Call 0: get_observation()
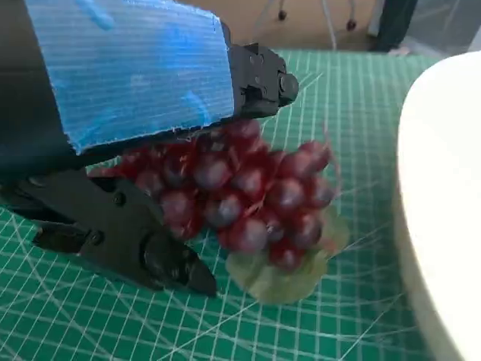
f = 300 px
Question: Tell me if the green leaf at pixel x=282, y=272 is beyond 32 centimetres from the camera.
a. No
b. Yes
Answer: a.

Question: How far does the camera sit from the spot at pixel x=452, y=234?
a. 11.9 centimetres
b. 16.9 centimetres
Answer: b.

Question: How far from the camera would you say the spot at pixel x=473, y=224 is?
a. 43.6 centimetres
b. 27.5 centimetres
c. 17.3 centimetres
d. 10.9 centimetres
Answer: c.

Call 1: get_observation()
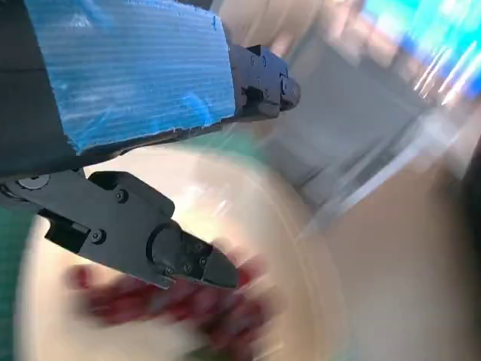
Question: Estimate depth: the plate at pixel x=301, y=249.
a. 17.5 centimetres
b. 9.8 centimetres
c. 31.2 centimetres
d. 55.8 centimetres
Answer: c.

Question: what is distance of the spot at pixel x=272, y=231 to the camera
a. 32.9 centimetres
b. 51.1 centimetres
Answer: a.

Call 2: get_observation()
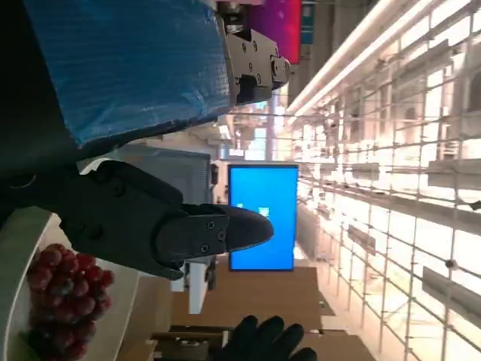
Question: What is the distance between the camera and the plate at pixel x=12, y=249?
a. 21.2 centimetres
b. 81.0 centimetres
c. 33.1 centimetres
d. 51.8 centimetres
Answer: a.

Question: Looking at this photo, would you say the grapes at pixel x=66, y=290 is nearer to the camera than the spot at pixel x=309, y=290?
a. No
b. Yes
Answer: b.

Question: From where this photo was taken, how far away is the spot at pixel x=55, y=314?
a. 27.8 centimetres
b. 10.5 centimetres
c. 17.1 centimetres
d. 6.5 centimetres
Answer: a.

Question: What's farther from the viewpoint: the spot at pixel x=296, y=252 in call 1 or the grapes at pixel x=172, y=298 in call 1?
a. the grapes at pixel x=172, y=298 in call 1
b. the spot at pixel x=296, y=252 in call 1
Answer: b.

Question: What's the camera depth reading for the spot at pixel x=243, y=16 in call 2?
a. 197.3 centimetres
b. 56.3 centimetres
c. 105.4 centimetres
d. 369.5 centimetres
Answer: a.

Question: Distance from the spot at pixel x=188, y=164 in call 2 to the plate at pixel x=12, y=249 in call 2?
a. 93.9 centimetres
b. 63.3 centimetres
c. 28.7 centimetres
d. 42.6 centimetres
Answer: a.

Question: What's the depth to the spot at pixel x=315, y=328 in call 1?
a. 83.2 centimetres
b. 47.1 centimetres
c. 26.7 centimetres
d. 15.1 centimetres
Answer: c.

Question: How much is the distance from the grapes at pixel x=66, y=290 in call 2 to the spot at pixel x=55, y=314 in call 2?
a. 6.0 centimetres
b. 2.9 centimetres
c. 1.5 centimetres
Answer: b.

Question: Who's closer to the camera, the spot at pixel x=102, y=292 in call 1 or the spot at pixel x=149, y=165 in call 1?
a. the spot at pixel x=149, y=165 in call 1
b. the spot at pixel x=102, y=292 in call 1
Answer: b.

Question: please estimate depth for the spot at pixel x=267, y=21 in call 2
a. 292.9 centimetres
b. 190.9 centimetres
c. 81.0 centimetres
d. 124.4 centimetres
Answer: b.

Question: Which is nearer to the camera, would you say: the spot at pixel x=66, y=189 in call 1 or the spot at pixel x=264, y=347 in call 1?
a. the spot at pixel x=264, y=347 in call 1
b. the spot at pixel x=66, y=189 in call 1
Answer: b.

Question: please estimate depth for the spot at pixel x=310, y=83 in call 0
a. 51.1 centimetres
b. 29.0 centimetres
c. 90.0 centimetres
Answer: b.

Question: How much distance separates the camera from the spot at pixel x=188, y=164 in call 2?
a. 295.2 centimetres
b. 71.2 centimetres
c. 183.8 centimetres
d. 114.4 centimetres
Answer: d.

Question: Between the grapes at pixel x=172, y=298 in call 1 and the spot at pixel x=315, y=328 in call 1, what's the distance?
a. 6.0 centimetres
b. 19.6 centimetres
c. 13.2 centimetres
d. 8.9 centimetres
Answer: c.

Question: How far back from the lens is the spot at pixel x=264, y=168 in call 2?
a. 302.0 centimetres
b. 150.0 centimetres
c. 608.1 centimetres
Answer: b.

